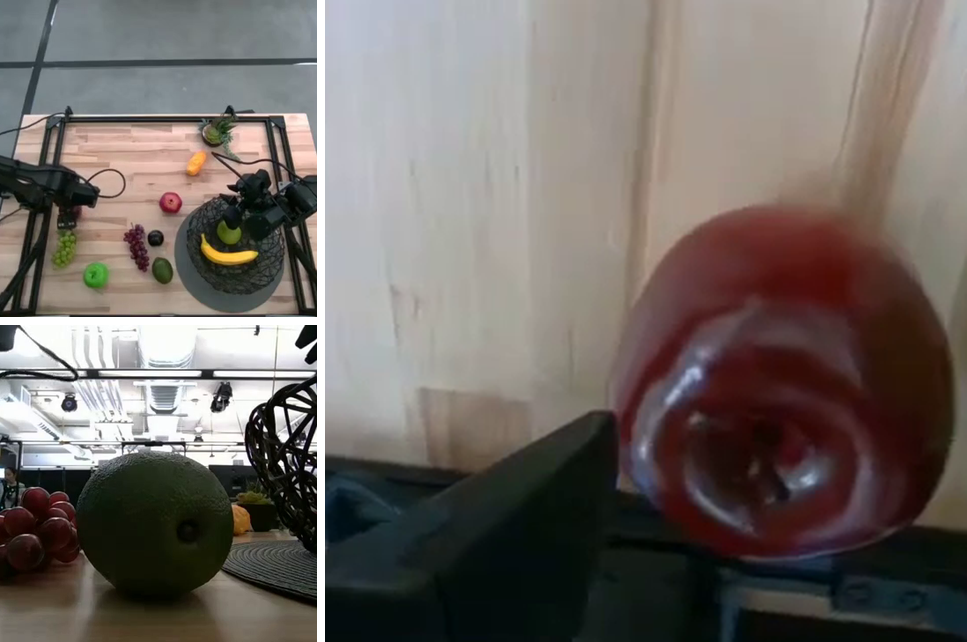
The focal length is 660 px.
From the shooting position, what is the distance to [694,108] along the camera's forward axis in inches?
8.51

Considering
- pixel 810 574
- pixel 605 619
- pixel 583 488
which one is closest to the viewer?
pixel 583 488

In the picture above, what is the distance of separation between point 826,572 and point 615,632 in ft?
0.364

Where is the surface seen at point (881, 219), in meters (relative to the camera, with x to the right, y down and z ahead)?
(0.083, -0.036, 0.222)

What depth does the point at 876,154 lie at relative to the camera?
21.3 centimetres

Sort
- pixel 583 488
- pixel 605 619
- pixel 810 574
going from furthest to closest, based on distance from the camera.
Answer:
pixel 810 574 → pixel 605 619 → pixel 583 488

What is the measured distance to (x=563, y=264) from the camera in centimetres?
24.8

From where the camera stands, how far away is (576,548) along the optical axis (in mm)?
90

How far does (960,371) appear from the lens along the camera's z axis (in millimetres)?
242

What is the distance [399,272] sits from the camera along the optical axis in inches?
10.18

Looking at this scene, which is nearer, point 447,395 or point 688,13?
point 688,13

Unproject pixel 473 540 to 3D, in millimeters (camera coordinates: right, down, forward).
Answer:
(-16, 21, 67)

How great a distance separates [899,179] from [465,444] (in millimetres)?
203

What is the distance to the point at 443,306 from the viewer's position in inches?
10.33

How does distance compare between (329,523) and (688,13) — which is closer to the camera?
(688,13)

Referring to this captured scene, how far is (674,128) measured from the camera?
220mm

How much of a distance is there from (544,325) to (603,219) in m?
0.049

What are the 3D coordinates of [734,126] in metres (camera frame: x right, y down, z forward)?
(0.030, -0.065, 0.217)

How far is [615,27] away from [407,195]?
0.309 feet

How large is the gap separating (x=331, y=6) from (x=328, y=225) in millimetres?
73

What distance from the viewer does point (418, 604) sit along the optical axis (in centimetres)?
5.7

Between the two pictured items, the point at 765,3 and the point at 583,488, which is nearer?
the point at 583,488

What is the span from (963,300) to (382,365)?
227 mm
